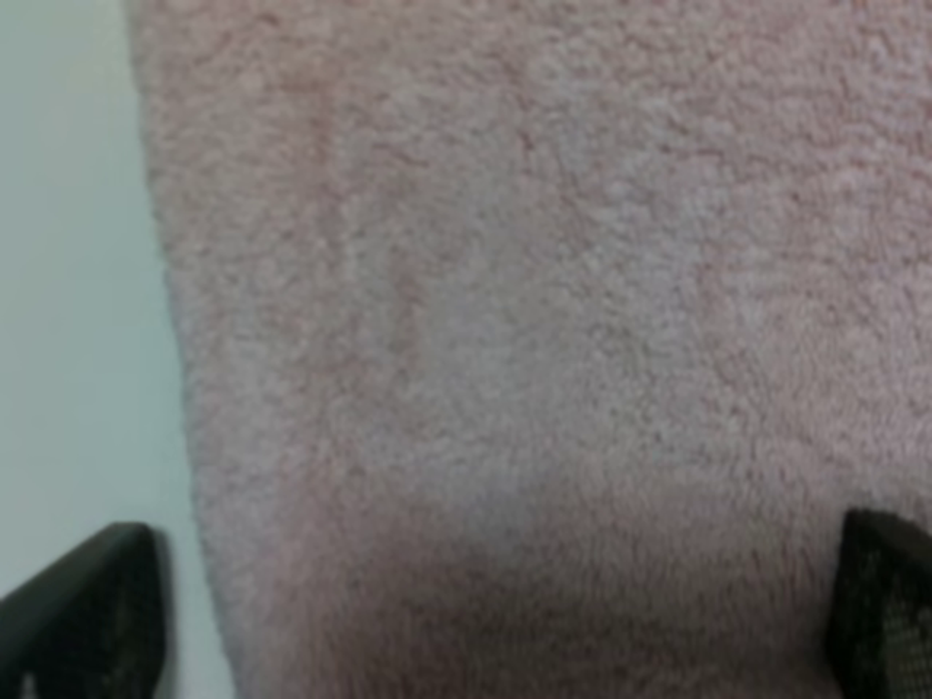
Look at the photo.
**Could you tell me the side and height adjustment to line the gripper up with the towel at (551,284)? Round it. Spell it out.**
right by one centimetre / up by four centimetres

